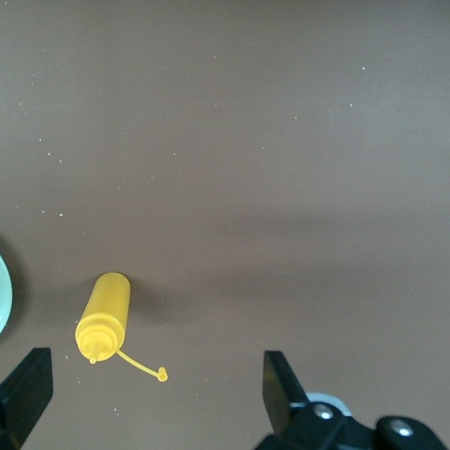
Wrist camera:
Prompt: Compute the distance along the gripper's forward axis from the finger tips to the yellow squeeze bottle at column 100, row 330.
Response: 17.6 cm

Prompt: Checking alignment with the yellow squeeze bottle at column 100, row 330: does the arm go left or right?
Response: left

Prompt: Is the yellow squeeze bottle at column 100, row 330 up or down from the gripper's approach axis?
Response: down

